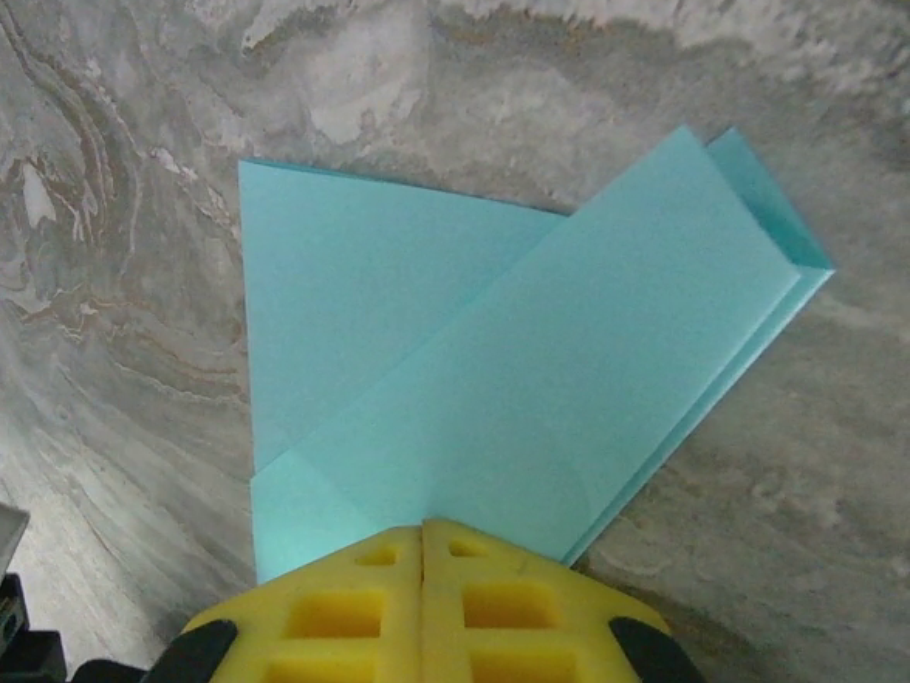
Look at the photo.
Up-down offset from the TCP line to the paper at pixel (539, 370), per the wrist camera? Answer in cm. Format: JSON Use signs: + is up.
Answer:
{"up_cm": 4}
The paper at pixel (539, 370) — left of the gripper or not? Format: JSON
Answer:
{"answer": false}
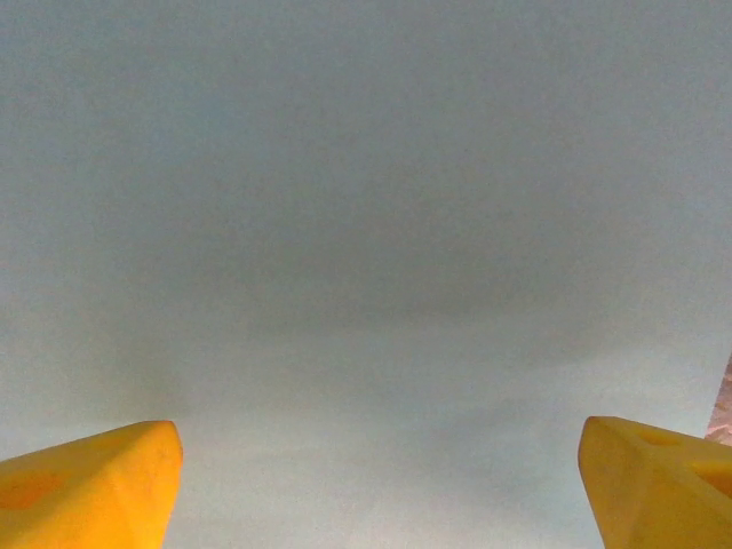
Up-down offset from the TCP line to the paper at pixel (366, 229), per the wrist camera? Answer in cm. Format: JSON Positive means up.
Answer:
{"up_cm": 4}
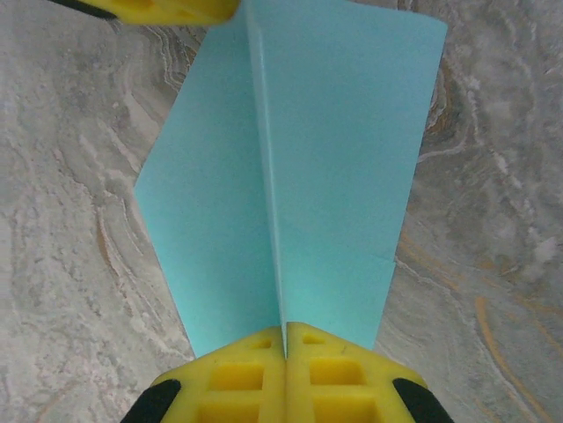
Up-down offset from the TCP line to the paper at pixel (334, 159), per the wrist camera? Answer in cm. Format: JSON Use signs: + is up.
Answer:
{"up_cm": 4}
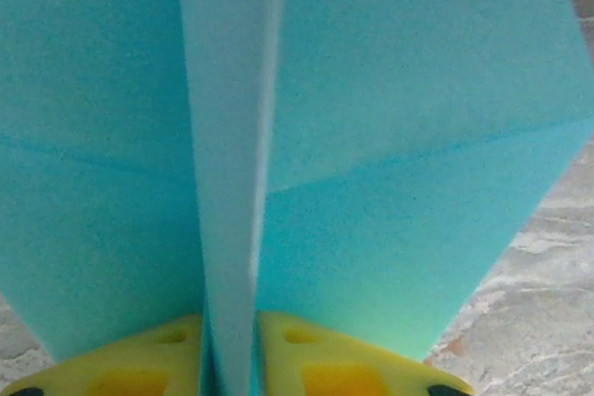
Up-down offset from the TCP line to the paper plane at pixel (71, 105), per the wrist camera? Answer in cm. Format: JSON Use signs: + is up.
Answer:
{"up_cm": 5}
